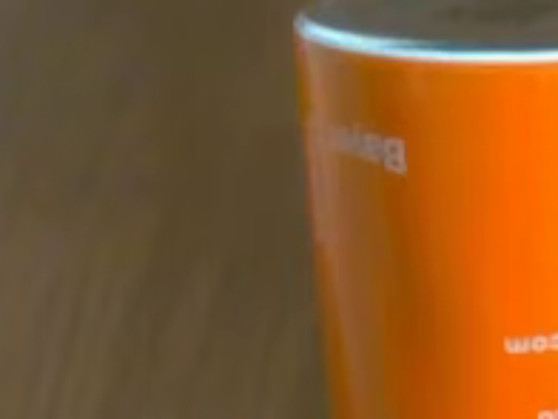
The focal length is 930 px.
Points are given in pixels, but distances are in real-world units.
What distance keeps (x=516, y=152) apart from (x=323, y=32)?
0.051 feet

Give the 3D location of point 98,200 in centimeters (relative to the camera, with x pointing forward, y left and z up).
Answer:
(32.4, 5.6, 0.3)

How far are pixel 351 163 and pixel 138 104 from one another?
264 mm

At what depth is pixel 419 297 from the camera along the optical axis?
60 millimetres

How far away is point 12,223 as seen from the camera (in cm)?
33.5

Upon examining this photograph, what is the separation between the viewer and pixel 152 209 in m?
0.317

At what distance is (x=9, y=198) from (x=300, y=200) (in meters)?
0.099

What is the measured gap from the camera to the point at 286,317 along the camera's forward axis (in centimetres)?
30.1

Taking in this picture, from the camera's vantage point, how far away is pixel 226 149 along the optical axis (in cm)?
30.8

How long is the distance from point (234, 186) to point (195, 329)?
0.047 meters

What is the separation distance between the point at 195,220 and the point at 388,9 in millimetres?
249

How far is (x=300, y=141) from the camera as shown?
299 millimetres

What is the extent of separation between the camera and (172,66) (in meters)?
0.315

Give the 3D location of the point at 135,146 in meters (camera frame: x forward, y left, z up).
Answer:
(0.320, 0.044, 0.020)

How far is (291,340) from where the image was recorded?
0.985ft

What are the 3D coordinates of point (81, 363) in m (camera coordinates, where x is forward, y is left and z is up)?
(0.326, 0.061, -0.050)

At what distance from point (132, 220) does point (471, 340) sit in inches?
10.51

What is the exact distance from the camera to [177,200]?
31.4 cm
